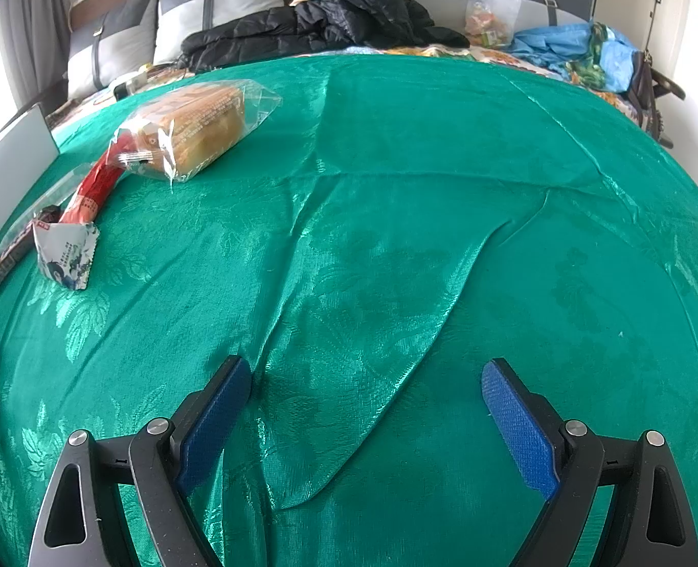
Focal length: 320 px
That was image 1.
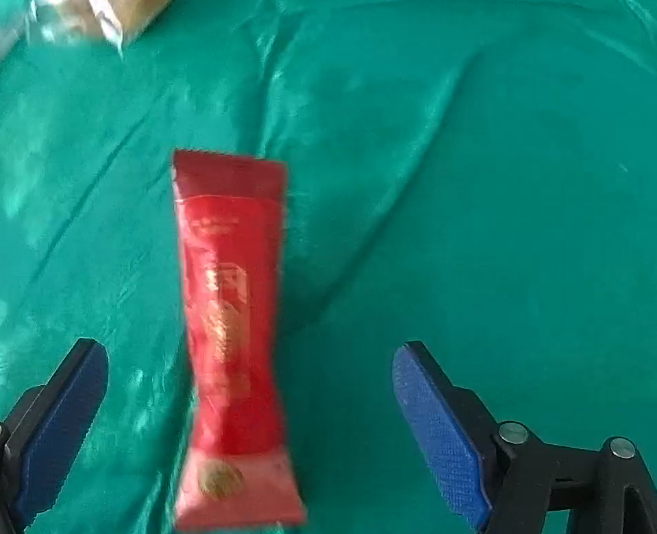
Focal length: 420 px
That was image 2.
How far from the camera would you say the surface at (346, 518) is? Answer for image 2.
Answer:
126 mm
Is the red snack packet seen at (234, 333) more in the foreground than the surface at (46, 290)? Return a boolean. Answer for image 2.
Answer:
true
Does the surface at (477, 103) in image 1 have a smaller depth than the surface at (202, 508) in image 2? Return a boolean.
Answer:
false
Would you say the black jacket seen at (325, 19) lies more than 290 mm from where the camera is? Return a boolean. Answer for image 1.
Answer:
true
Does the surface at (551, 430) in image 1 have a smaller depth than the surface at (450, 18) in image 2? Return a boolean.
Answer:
true
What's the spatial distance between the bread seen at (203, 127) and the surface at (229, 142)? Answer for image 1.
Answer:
33 mm
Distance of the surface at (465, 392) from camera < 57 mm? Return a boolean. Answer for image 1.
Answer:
false
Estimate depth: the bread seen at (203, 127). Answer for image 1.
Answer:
182 mm
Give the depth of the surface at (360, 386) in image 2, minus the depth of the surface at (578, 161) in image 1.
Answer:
-66 mm
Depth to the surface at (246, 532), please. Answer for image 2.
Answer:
127 mm
